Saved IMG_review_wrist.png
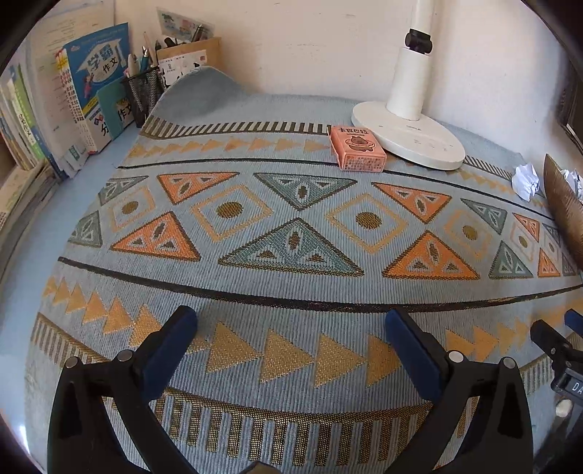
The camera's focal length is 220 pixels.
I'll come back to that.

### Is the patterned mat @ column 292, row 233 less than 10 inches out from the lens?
Yes

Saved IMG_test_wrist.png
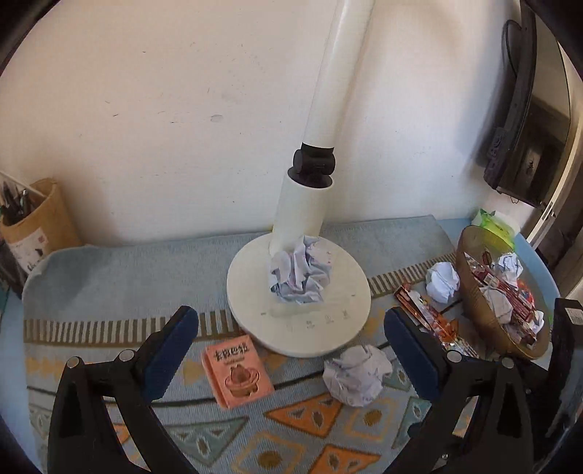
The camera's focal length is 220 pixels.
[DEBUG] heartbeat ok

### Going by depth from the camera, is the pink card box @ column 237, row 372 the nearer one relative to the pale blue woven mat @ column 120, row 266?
Yes

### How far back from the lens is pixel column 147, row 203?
8.6 inches

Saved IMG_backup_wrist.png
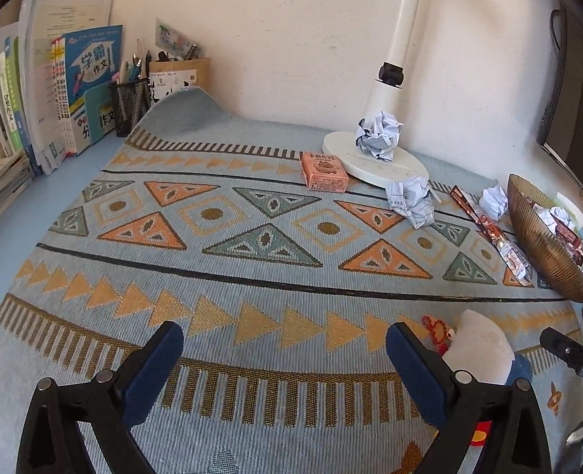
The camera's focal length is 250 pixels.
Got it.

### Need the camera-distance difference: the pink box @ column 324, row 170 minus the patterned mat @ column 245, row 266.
3.0 inches

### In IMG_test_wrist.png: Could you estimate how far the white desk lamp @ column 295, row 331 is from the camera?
7.6 inches

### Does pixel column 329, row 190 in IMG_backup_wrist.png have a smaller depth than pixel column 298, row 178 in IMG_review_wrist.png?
No

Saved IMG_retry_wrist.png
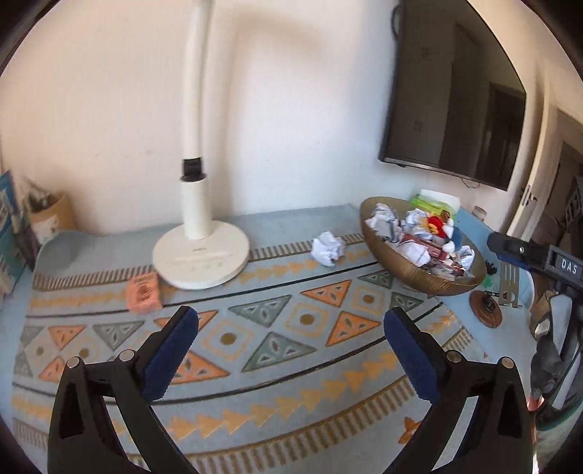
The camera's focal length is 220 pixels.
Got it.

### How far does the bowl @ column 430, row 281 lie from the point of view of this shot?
9.8 inches

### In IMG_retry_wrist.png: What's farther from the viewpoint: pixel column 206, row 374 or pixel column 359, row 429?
Pixel column 206, row 374

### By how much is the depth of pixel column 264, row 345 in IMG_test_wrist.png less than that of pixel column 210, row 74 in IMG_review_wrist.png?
1.3 inches

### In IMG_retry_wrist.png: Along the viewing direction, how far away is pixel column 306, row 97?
13.5 inches

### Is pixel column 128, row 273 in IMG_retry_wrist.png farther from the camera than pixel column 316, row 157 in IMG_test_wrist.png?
Yes

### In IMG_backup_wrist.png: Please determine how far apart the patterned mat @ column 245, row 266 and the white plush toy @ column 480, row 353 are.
6.6 inches

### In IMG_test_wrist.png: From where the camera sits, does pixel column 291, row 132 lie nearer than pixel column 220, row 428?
No

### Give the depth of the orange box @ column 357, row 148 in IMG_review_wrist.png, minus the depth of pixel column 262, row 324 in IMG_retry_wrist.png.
-3.3 inches

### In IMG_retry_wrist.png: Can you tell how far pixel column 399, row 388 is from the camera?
7.6 inches

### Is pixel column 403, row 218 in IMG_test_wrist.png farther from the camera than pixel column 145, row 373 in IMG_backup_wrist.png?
Yes

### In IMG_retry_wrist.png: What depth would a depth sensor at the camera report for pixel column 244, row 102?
12.4 inches

